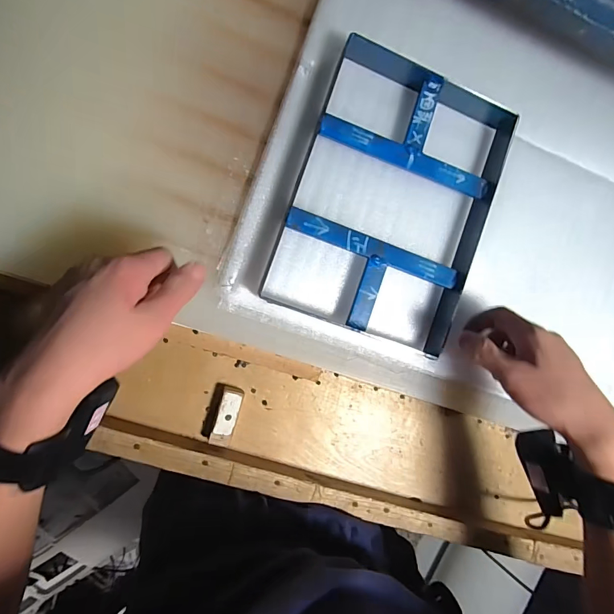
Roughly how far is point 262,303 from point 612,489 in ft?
1.039

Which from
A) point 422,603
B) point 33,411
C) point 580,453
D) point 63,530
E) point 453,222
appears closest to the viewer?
point 33,411

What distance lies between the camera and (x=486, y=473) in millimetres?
477

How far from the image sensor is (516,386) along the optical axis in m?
0.321

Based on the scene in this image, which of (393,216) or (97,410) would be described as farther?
(393,216)

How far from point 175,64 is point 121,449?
372mm

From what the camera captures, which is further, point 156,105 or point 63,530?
point 63,530

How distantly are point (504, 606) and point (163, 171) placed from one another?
1.545 m

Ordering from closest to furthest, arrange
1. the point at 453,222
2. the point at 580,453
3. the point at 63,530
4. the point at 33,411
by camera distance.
the point at 33,411 < the point at 580,453 < the point at 453,222 < the point at 63,530

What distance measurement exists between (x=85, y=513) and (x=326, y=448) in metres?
0.585

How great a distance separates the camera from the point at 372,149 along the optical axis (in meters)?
0.387

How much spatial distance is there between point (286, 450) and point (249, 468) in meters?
0.049

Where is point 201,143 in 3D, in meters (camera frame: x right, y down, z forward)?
(-0.105, -0.163, 0.392)

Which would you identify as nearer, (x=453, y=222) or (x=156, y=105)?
(x=156, y=105)

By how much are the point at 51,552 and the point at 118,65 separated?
0.839m

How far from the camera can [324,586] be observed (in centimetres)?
27.9

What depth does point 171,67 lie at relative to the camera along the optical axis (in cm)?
38.4

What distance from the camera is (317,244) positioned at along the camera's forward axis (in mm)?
395

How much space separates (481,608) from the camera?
4.138 feet

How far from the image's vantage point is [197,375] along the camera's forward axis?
0.412 m

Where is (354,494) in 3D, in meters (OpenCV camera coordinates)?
(0.050, 0.197, 0.412)

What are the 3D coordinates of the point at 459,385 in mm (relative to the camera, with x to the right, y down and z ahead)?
(173, 90, 447)

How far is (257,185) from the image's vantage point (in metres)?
0.384
